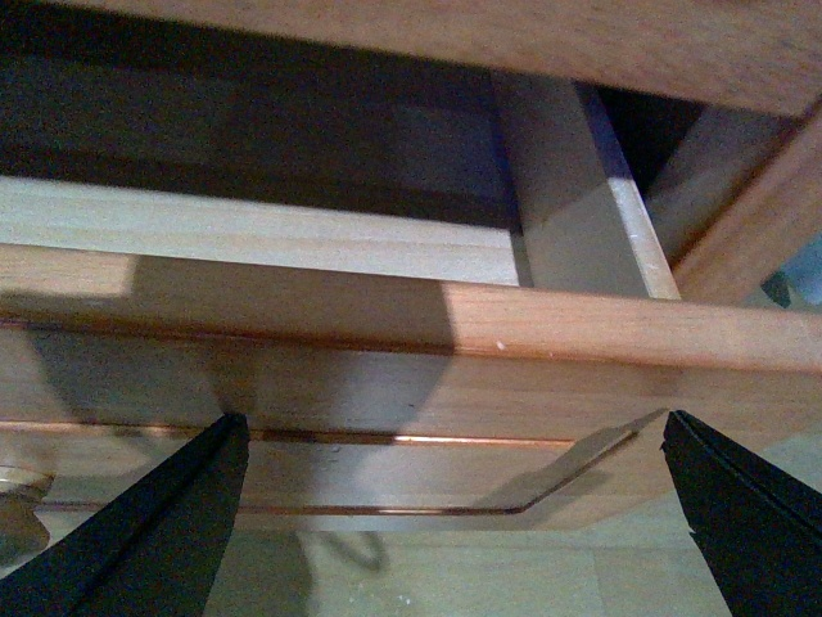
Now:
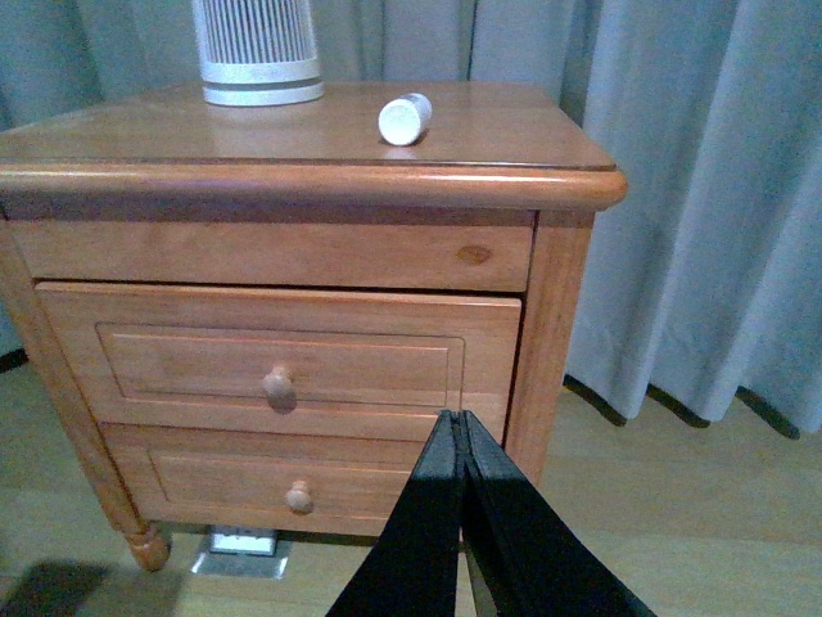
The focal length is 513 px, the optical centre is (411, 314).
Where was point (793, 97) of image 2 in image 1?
out of view
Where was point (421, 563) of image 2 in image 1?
on the gripper
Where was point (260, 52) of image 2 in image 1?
out of view
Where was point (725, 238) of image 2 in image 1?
out of view
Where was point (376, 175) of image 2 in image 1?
out of view
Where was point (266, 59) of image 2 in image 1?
out of view
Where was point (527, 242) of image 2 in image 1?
out of view
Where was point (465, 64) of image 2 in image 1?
out of view
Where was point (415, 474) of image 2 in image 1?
on the gripper
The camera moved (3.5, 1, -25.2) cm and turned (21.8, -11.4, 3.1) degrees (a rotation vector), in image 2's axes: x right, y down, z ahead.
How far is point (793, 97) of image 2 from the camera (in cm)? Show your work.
In image 1: out of view, so can't triangulate
Depth by eye ≈ 60.6 cm
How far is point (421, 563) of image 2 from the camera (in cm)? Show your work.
In image 1: it moves with the camera, so can't triangulate
Depth by eye ≈ 6.2 cm
